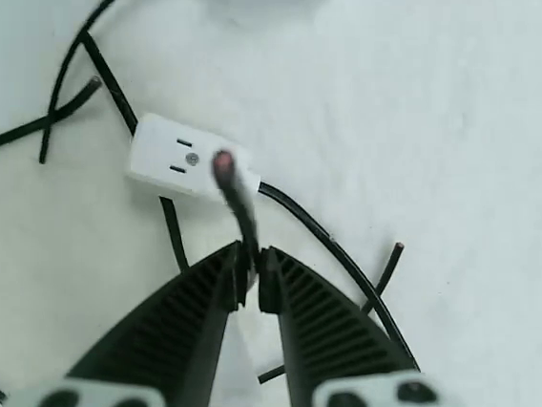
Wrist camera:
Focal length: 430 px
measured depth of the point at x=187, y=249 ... 21.2 cm
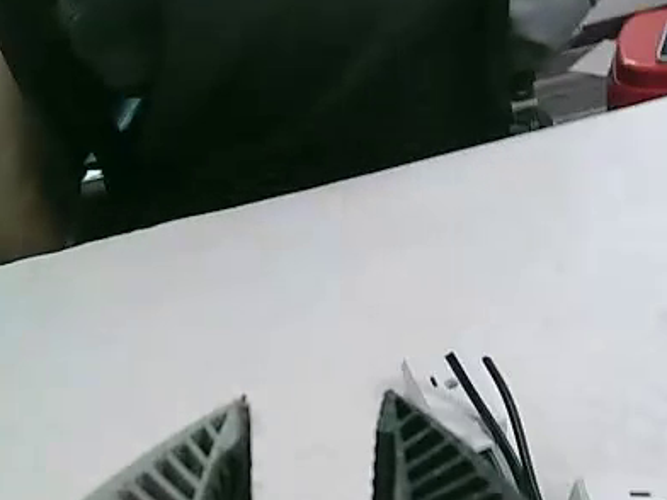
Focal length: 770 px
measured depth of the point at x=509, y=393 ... 33.7 cm
